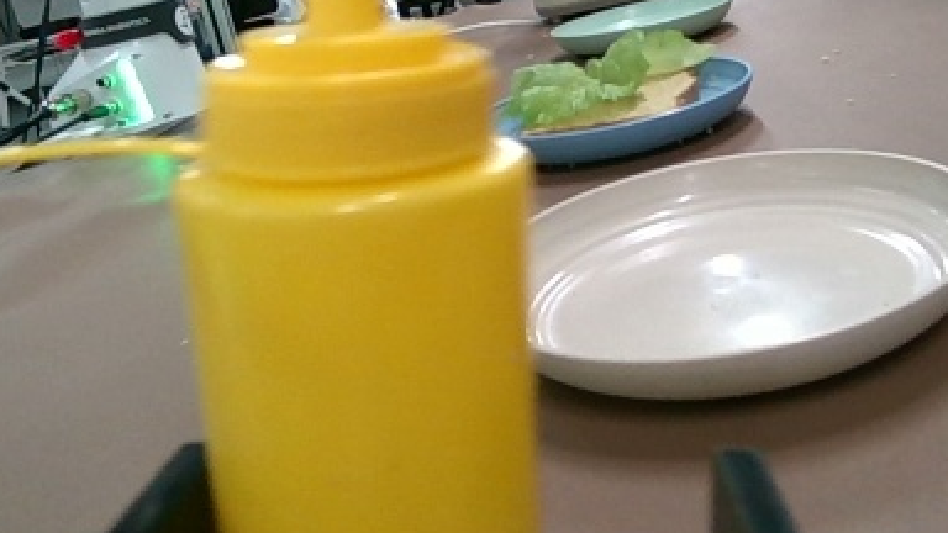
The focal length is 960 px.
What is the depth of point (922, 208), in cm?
37.6
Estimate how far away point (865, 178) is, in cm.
41.4
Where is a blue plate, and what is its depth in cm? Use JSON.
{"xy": [561, 144], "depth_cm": 58.6}
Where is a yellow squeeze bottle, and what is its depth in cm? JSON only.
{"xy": [351, 201], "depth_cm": 10.1}
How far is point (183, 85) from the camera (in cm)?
115.0
